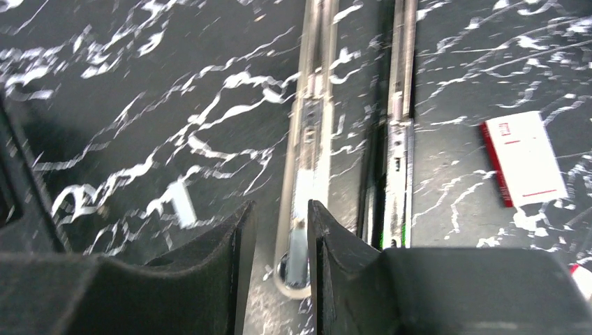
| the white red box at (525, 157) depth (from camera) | 0.22 meters |
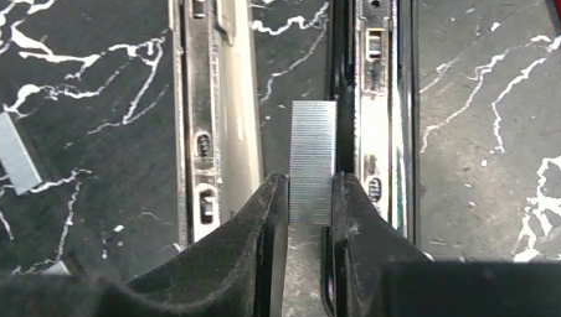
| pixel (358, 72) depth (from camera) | 0.20 meters |
